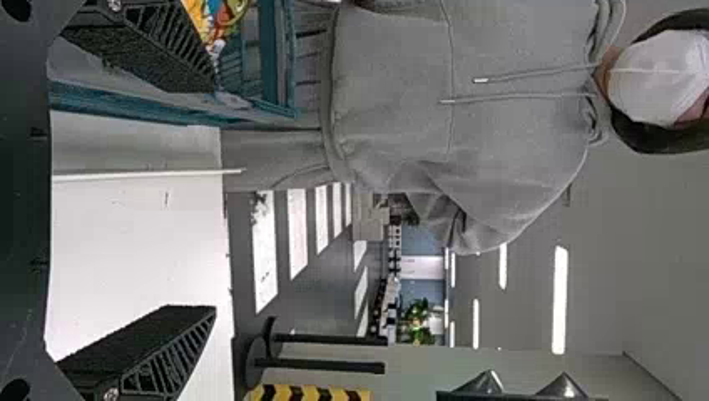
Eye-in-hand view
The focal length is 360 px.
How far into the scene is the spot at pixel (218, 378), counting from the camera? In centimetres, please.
About 57.5 centimetres
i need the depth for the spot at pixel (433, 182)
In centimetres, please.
About 70.9 centimetres
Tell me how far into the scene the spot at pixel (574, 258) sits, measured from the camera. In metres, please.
About 3.553 metres
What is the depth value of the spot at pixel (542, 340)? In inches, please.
About 171.3 inches
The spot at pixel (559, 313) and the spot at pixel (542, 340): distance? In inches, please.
About 28.7 inches
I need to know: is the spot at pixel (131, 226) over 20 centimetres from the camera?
Yep
